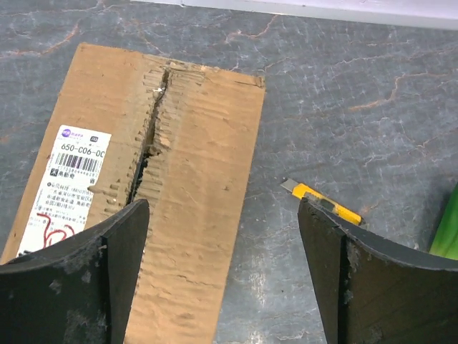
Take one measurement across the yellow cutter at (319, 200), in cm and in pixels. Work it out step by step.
Actual span ≈ 13.9 cm
Opposite edges: (283, 182), (364, 223)
Apparent span = √((364 − 283)² + (223 − 182)²) = 91 px
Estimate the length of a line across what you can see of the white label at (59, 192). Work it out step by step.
Actual span ≈ 4.9 cm
Opposite edges: (39, 186), (91, 203)
Apparent span = √((91 − 39)² + (203 − 186)²) = 55 px
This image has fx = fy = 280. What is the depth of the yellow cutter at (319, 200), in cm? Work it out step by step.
Distance = focal length × actual span / apparent span = 280 × 13.9 / 91 = 42.8 cm
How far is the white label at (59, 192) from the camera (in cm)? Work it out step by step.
Distance = focal length × actual span / apparent span = 280 × 4.9 / 55 = 24.9 cm
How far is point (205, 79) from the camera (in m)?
0.26
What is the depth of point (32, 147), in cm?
43.3
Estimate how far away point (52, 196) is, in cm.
23.8
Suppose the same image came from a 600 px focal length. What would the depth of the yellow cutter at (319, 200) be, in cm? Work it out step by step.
Distance = focal length × actual span / apparent span = 600 × 13.9 / 91 = 91.6 cm
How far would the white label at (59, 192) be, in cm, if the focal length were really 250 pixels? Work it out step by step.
Distance = focal length × actual span / apparent span = 250 × 4.9 / 55 = 22.3 cm
